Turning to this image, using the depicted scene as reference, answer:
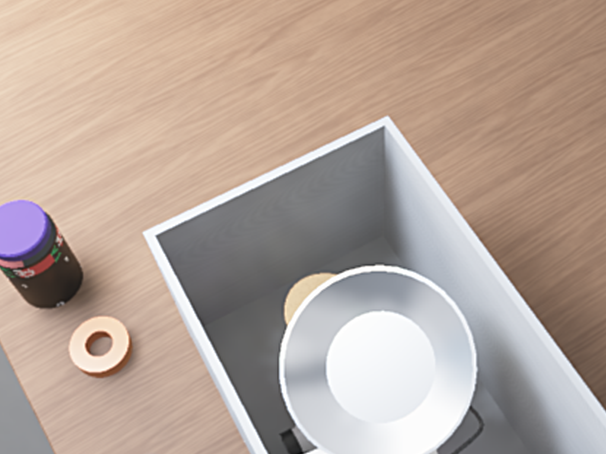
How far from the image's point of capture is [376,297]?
80.1 cm

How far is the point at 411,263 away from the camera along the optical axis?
0.995 m

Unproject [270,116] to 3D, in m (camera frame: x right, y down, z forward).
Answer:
(-0.042, -0.143, 1.154)

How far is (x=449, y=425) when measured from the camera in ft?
2.442

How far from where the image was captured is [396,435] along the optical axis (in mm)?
768

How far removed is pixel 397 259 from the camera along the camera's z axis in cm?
103.3

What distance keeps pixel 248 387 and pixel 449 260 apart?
0.265 m

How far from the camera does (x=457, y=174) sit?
1.089m

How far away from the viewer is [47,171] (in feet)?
3.723

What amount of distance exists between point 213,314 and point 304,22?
1.499 feet

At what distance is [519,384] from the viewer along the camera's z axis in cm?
84.3

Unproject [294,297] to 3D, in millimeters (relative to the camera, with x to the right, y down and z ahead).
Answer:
(-8, 68, 858)

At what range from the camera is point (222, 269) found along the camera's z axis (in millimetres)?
928

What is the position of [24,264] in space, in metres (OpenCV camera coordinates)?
(-0.294, 0.040, 0.940)
